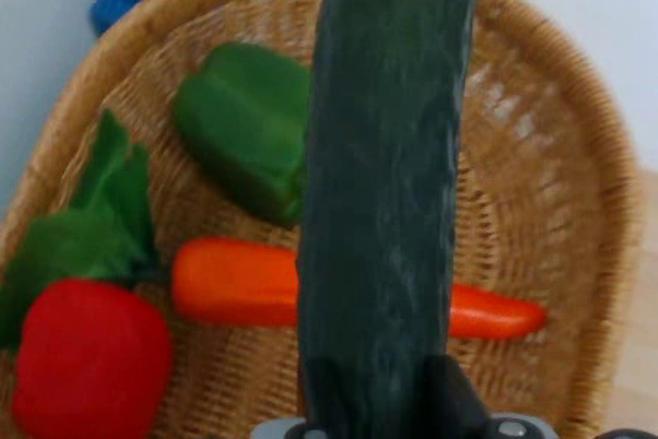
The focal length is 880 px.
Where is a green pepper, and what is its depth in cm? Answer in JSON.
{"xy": [241, 109], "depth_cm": 40.6}
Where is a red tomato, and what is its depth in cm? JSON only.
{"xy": [95, 351], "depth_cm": 37.2}
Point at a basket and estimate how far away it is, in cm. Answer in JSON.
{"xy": [550, 186], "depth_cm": 42.7}
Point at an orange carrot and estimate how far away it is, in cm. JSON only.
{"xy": [228, 281], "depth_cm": 40.5}
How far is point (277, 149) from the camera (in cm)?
39.7
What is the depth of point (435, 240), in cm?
18.0
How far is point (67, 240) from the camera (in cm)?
40.4
